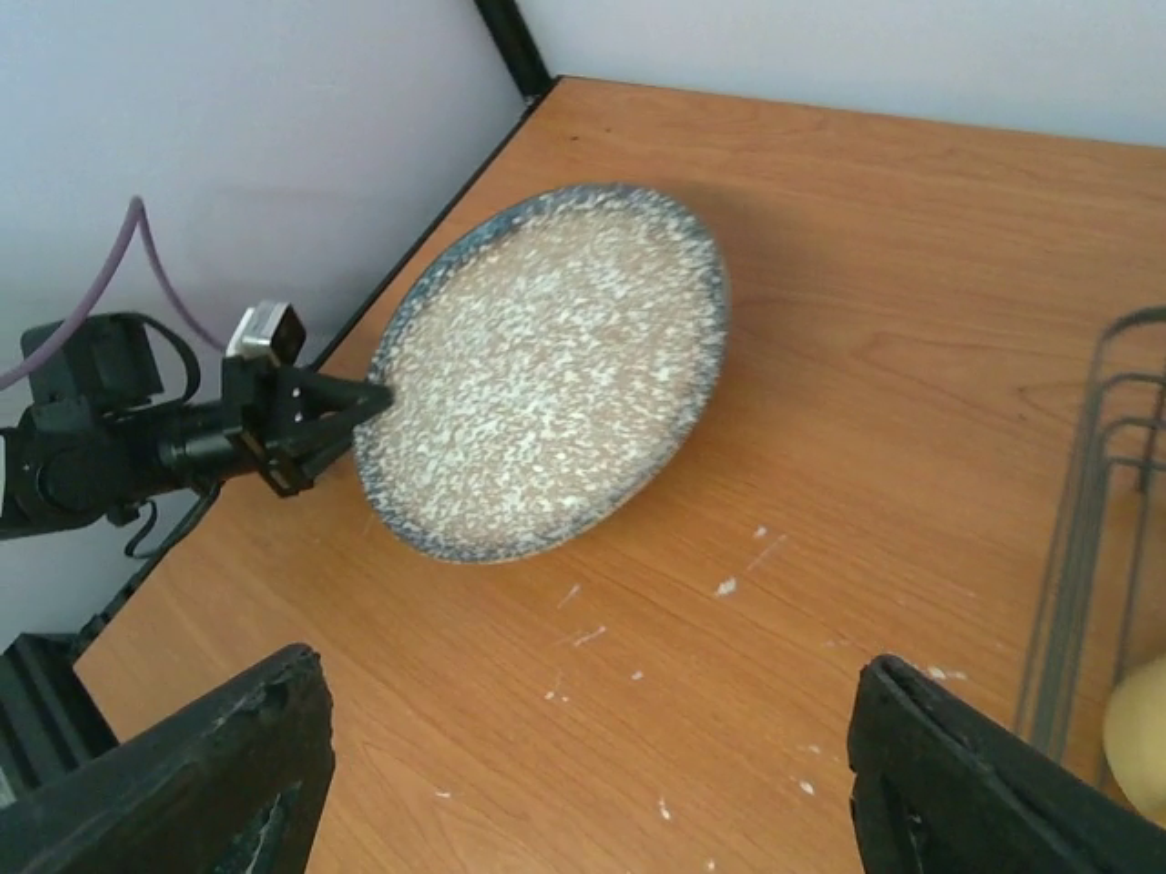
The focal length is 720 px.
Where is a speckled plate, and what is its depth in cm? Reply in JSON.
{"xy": [552, 354], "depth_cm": 45.9}
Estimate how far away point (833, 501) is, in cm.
41.1
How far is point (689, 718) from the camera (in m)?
0.382
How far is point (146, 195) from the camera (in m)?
0.563
